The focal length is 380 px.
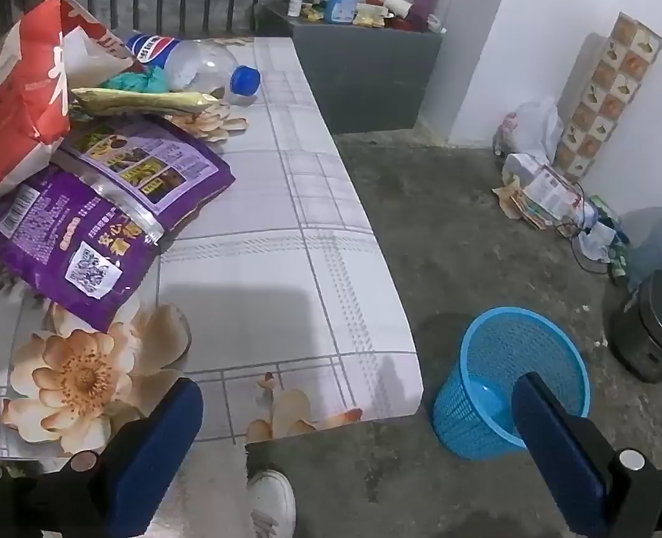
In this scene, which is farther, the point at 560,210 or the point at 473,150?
the point at 473,150

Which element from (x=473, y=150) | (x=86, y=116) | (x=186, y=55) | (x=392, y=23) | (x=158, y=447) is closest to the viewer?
(x=158, y=447)

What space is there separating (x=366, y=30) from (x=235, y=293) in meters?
1.093

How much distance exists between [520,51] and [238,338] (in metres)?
1.465

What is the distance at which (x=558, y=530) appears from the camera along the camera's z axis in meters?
0.536

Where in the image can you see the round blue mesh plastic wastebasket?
[508,375]

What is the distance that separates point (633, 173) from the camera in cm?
113.1

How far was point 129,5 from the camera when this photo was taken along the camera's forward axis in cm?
172.2

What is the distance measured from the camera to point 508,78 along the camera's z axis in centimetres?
121.9

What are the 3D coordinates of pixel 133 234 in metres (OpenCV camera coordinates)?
(-0.117, -0.021, 0.205)

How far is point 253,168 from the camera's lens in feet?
1.014

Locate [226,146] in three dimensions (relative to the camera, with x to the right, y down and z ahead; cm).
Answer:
(-9.5, -11.0, 32.5)

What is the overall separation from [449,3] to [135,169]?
1470mm

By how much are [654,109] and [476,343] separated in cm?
124.5

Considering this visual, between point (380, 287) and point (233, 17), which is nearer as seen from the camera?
point (380, 287)

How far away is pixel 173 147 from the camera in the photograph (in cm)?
25.7

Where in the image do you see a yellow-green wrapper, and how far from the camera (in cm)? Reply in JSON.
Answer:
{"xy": [141, 102], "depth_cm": 20.1}

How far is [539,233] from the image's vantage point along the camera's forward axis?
1134 millimetres

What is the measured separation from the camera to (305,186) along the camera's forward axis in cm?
30.5

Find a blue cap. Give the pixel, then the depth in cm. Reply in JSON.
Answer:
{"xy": [246, 81], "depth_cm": 34.7}
